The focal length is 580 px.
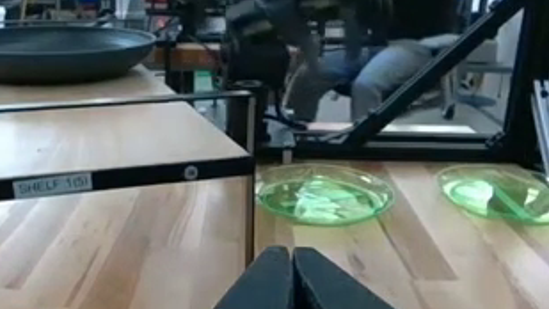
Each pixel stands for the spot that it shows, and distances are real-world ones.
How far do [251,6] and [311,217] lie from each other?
8.73 inches

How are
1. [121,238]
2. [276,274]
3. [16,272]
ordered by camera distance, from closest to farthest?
[276,274], [16,272], [121,238]

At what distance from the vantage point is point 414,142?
0.784 m

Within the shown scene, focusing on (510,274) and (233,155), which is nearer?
(233,155)

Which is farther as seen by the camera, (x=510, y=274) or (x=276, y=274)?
(x=510, y=274)

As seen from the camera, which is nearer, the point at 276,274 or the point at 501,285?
the point at 276,274

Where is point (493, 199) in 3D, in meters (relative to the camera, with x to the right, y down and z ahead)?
(0.242, 0.051, 0.651)

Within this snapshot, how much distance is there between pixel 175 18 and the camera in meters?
1.825

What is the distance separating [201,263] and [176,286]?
4.2cm

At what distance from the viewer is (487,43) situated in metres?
0.771

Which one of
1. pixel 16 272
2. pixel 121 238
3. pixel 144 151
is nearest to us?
pixel 144 151

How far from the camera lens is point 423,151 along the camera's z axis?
0.776m

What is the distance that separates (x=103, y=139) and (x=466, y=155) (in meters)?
0.569

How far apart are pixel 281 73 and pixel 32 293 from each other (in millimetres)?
415

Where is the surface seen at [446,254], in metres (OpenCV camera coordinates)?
(0.155, 0.091, 0.527)

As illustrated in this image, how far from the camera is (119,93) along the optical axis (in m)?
0.435

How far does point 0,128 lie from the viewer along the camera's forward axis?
34.4 centimetres

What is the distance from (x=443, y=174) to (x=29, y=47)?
49.5 cm

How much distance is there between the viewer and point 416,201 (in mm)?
645

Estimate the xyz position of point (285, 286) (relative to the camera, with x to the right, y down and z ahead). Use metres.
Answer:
(0.001, 0.020, 0.085)

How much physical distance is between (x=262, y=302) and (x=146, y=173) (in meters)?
0.224

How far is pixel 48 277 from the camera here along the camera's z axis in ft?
1.502

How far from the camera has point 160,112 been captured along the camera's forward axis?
39.2 cm
